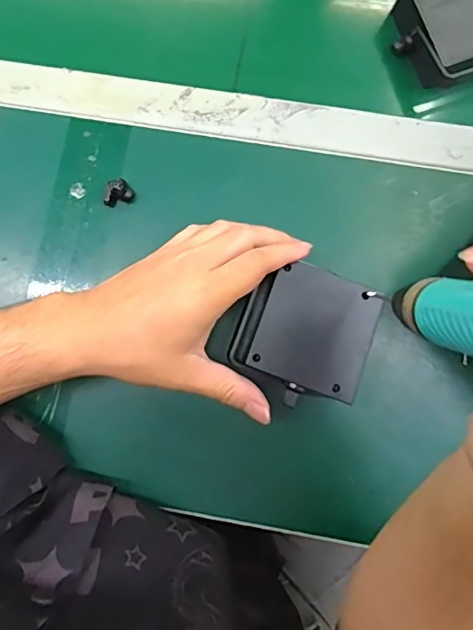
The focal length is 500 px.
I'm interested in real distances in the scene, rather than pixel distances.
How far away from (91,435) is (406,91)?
404 millimetres

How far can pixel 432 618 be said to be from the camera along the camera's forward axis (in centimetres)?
25.9

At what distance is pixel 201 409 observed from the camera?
1.377ft

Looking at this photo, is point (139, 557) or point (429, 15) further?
point (429, 15)

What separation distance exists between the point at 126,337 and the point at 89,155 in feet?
0.569

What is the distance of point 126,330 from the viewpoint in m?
0.325

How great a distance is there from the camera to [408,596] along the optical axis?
0.875 ft

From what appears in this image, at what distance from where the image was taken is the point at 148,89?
0.404 meters

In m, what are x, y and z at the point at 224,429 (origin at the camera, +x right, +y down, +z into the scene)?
(-0.011, 0.087, 0.419)

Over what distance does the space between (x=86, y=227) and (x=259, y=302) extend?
0.156 metres

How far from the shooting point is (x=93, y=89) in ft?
1.316

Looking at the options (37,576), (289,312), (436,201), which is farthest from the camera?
(436,201)

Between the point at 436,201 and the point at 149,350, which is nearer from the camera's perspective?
the point at 149,350

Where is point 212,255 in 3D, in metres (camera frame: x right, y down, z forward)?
(-0.017, -0.042, 0.342)

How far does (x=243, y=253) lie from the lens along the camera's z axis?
0.347 m

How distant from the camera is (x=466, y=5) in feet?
1.268

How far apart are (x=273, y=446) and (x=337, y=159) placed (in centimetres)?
23.9

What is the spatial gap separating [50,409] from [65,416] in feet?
0.046

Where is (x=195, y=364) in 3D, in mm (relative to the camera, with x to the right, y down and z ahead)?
(-29, 31, 344)

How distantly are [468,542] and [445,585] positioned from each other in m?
0.030

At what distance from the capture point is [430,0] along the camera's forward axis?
0.384m

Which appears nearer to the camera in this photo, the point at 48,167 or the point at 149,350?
the point at 149,350

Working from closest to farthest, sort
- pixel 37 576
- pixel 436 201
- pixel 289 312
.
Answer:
pixel 37 576
pixel 289 312
pixel 436 201
